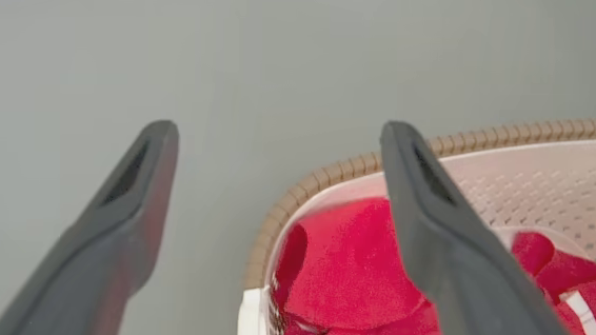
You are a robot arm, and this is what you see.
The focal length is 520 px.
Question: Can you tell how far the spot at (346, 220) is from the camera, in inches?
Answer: ~11.2 inches

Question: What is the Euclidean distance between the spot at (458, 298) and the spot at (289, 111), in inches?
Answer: ~14.3 inches

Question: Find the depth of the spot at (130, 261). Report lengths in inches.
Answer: ~3.3 inches

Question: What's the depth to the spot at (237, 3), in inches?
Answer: ~18.4 inches

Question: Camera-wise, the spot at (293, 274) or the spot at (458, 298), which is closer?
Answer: the spot at (458, 298)

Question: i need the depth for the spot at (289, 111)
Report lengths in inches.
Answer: ~17.0 inches

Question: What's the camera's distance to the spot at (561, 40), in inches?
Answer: ~19.0 inches

